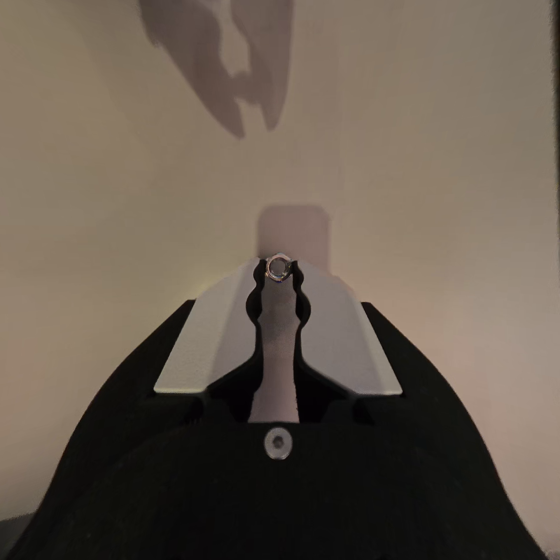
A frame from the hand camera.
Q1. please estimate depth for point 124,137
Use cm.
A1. about 15.1 centimetres

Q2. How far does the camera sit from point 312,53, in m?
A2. about 0.163 metres

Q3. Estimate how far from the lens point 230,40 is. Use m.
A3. about 0.157 metres

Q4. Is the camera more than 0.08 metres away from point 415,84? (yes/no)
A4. yes

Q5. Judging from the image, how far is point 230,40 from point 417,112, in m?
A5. about 0.140 metres

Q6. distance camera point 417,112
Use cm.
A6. about 17.2 centimetres

